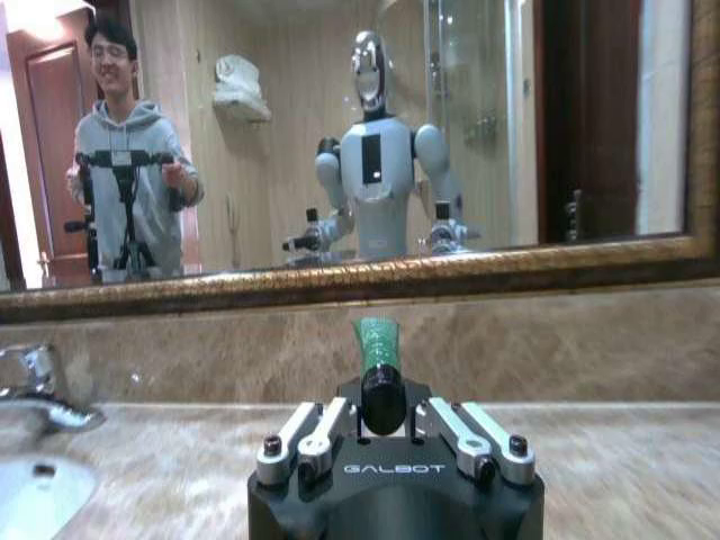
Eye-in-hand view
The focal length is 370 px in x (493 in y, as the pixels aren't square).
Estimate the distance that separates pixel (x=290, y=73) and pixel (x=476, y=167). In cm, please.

168.0 cm

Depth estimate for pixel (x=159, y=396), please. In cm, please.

68.4 cm

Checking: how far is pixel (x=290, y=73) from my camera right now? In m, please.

3.122 m

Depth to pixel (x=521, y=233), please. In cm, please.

217.1 cm

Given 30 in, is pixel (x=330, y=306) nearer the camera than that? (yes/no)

yes

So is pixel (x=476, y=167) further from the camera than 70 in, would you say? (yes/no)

yes

